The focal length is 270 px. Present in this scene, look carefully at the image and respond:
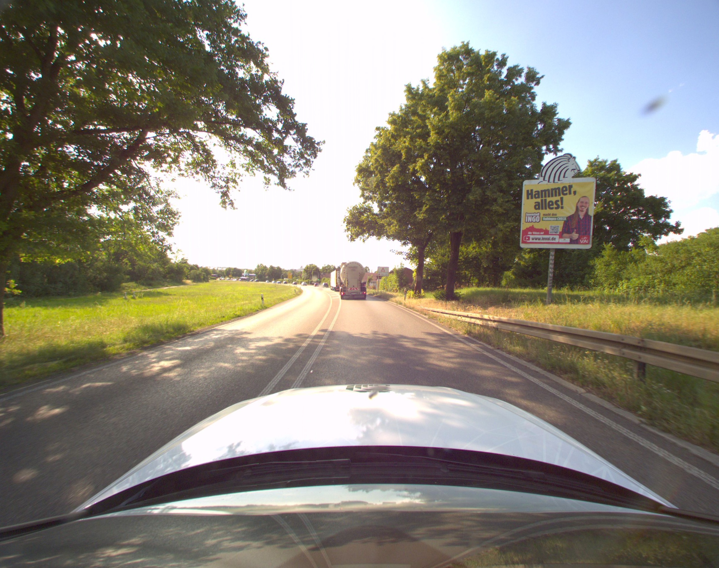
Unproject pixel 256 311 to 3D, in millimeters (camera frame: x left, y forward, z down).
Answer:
(6625, 16489, 1781)

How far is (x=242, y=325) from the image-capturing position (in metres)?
10.5

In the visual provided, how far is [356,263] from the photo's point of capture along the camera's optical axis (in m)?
26.4

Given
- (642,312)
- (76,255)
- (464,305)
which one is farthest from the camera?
(464,305)

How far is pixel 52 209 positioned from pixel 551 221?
17.2m

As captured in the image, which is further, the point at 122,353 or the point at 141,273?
the point at 141,273

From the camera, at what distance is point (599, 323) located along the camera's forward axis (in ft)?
19.6

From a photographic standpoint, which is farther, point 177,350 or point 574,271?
point 574,271

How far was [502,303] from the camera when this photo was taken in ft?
39.1

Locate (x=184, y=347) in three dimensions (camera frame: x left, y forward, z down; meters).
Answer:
(4.60, 6.85, 1.64)

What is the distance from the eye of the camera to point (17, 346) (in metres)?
6.94

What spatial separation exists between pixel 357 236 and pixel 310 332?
12.1 meters

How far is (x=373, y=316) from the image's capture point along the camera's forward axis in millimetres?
12476

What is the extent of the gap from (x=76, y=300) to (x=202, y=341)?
3516cm

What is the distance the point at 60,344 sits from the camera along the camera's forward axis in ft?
22.9

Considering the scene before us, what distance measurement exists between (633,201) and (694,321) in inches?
1371

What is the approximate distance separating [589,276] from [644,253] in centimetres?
463

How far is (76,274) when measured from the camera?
3692 centimetres

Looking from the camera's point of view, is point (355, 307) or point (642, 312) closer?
point (642, 312)

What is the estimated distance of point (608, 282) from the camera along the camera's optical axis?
73.5ft

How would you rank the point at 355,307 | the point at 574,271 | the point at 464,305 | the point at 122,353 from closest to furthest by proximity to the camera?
the point at 122,353 < the point at 464,305 < the point at 355,307 < the point at 574,271

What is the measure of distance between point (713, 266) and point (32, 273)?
195 feet

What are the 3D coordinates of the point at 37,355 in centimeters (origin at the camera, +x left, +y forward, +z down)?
(766, 631, 168)
